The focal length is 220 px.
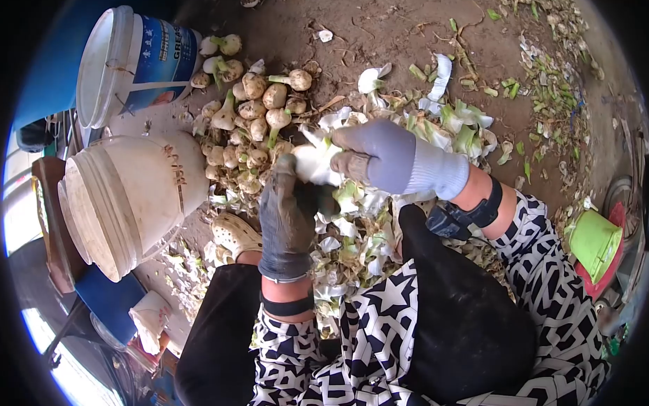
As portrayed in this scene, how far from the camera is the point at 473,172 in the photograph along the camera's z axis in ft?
0.599

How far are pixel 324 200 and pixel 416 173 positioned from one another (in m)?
0.115

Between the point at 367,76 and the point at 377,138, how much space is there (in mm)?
296

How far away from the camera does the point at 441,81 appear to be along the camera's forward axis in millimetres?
371

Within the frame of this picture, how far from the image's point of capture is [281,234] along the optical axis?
0.227 meters

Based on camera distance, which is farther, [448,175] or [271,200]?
[271,200]

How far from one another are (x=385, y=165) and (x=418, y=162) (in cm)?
3.1

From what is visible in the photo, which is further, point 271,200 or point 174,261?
point 174,261

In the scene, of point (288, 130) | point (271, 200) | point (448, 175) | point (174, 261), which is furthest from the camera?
point (174, 261)

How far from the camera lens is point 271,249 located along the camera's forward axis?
0.239m

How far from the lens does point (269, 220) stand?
226 millimetres

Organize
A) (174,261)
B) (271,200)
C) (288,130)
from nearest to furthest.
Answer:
(271,200)
(288,130)
(174,261)

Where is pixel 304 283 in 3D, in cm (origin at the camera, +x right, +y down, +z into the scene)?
(-2.7, 10.7, 27.2)

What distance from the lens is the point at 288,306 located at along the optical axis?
25.7 centimetres

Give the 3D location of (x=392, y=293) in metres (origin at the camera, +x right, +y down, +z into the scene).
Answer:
(0.072, 0.098, 0.209)

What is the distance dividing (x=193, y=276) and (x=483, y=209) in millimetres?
954

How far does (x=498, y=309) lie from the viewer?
110 mm

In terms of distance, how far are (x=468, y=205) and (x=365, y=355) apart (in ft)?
0.610

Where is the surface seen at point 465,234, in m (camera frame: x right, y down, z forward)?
(0.189, 0.042, 0.243)

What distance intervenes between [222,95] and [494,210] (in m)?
0.603

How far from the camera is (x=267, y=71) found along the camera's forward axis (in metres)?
0.419

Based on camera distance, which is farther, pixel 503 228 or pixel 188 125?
pixel 188 125

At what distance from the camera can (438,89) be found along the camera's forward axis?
1.237 ft
